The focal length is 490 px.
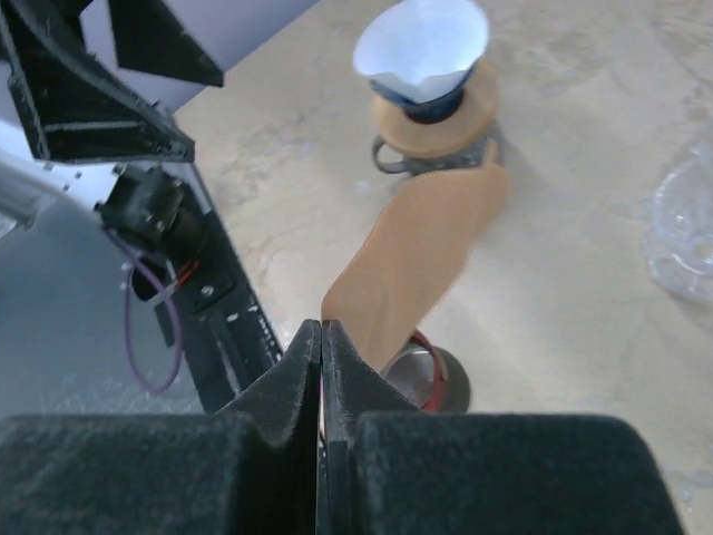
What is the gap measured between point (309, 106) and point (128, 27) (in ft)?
1.220

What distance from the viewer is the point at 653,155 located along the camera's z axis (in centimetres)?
49.5

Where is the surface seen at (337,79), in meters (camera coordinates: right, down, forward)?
(-0.028, -0.260, 0.673)

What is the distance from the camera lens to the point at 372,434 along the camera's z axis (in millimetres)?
34

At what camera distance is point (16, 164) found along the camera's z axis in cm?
47.5

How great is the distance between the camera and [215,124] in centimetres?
72.5

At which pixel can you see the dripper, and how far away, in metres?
(435, 106), 0.428 metres

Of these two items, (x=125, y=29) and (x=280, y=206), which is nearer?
(x=125, y=29)

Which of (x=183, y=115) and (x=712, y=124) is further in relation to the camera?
(x=183, y=115)

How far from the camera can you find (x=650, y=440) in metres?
0.408

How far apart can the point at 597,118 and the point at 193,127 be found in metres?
0.553

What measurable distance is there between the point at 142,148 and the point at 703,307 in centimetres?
46.4

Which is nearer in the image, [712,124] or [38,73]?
[38,73]

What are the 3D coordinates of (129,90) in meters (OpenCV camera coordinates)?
(-0.121, -0.094, 0.251)

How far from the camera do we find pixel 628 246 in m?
0.470

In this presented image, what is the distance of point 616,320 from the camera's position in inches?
17.70

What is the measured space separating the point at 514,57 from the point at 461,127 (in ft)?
0.682

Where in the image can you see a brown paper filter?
(418,251)

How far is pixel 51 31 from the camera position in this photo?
21.7cm
